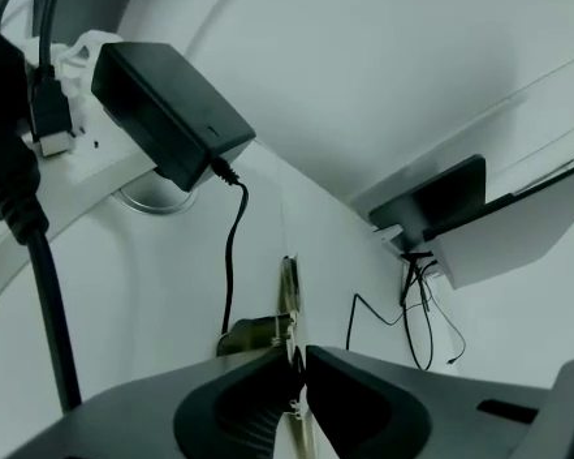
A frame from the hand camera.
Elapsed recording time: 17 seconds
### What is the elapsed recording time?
17 seconds.

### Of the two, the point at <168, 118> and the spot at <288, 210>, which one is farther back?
The spot at <288, 210>.

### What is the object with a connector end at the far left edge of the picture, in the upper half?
A black cable with a plug.

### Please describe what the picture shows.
The picture shows a tilted view of a white surface with a black box-shaped power supply, several black cables and dark flat objects near a pale wall, with dark gripper fingers in the foreground.

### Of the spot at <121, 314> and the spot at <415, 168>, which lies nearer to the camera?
The spot at <121, 314>.

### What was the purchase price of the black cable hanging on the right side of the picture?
The photo cannot show that.

